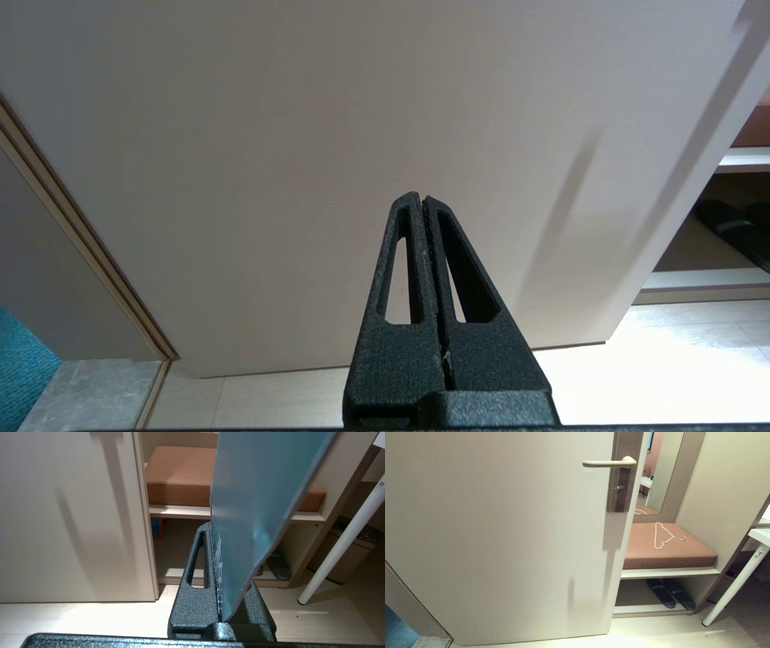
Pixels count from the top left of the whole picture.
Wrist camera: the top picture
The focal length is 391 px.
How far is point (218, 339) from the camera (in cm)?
76.7
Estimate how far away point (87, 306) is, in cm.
73.5
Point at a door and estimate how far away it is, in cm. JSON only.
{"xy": [336, 120], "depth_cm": 49.1}
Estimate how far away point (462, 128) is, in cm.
51.7
